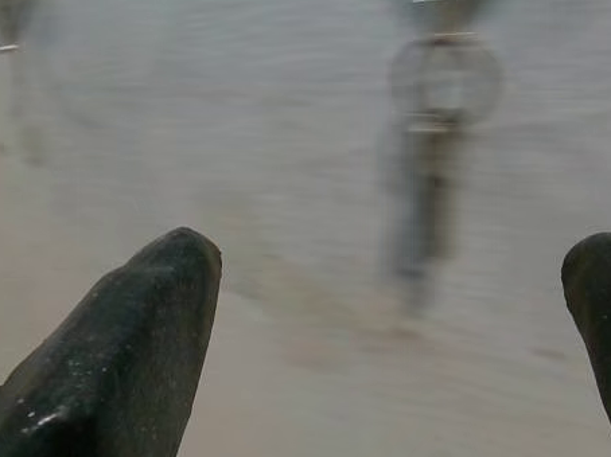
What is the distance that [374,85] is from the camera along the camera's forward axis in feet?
0.52

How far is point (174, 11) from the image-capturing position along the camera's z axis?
0.20 meters

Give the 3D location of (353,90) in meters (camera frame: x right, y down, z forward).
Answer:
(0.015, -0.042, 0.164)

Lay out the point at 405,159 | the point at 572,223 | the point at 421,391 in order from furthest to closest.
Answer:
the point at 421,391, the point at 405,159, the point at 572,223

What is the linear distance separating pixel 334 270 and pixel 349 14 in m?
0.09

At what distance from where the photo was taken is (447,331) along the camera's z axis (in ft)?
0.57

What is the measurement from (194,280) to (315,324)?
133mm

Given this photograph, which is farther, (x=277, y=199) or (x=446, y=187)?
(x=277, y=199)

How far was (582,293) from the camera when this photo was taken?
0.09 metres

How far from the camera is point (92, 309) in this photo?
0.07 metres

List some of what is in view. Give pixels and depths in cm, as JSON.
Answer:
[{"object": "key", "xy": [436, 141], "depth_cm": 15.4}]

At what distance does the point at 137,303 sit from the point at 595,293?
0.07 m

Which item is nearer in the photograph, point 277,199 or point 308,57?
point 308,57

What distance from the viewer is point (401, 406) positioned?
200 millimetres

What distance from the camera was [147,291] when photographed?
0.245 ft

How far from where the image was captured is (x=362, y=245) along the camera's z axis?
0.18 m

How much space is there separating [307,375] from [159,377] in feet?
0.53

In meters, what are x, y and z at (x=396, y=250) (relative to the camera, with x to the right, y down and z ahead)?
(0.029, 0.007, 0.174)
